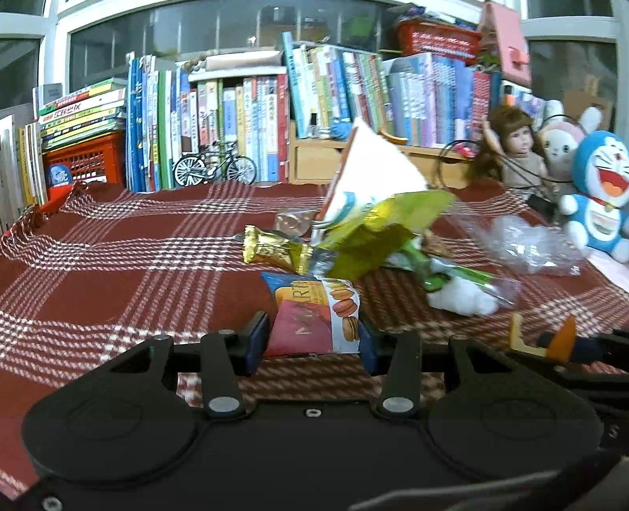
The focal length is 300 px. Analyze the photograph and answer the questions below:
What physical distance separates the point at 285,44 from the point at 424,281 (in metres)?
0.545

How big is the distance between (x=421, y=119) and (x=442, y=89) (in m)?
0.103

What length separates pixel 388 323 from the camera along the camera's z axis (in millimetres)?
242

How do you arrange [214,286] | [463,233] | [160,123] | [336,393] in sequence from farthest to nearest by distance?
[160,123], [463,233], [214,286], [336,393]

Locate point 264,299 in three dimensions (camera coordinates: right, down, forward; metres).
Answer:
(-0.045, 0.040, 0.263)

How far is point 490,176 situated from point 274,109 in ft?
1.699

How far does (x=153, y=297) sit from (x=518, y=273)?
41.9cm

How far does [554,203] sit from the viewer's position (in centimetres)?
45.5

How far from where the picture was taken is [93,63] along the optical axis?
608mm

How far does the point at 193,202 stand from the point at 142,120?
0.797 feet

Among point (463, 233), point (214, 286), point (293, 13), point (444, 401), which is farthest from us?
point (293, 13)

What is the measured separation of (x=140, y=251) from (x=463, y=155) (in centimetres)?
68.0

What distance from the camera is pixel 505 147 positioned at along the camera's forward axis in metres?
0.525

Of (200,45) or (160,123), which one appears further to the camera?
(200,45)

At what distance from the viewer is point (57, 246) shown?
310 millimetres

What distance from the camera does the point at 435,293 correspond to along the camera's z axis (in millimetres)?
264

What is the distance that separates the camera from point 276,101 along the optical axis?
0.549 m

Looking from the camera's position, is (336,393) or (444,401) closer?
(444,401)

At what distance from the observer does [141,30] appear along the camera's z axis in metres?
0.593

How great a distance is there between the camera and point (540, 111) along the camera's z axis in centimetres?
53.5

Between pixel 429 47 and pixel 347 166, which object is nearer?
pixel 347 166

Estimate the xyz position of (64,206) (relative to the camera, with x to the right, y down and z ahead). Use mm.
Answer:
(-466, -87, 401)

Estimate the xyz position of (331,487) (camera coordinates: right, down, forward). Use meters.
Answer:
(0.003, 0.039, 0.038)
